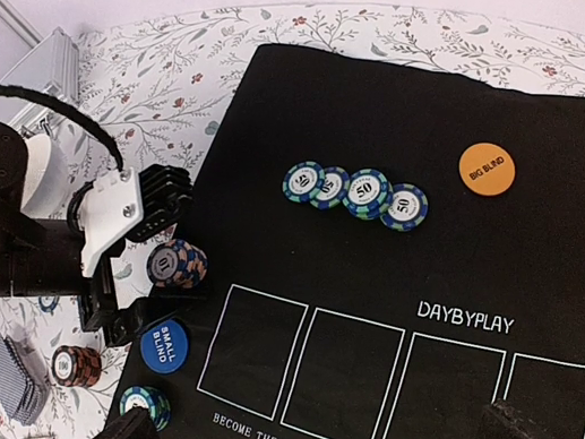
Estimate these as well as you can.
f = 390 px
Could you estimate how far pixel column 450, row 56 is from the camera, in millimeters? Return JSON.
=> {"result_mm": 352}
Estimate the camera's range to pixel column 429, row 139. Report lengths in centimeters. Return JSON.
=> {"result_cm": 31.6}
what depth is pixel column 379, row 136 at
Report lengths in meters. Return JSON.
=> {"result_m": 0.332}
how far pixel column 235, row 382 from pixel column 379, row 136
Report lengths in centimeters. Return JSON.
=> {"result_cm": 24.2}
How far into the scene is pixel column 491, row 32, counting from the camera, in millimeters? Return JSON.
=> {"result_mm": 350}
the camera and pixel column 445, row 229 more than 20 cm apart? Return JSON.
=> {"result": true}
